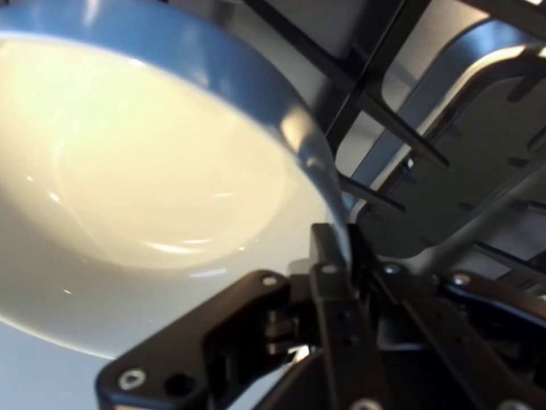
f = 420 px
est. distance the spot at pixel (512, 167) to the spot at pixel (442, 196) (millimetres): 58
the spot at pixel (403, 28) depth value (millimetres): 245
the spot at pixel (373, 384) camera depth (millimetres): 75
greater camera distance (the spot at pixel (476, 389), the spot at pixel (509, 148)): spot at pixel (509, 148)
the spot at pixel (17, 299) observed depth (millimetres): 199
the spot at pixel (509, 148) distance from the spot at pixel (403, 28) (millimetres): 122
sensor-to-spot at pixel (442, 196) distance (millimetres): 353
the spot at pixel (512, 167) distance from viewpoint (millimetres): 310
